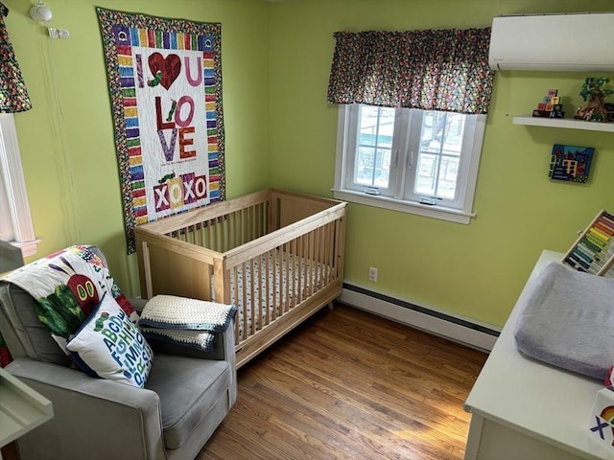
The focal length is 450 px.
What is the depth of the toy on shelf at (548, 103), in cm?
238.5
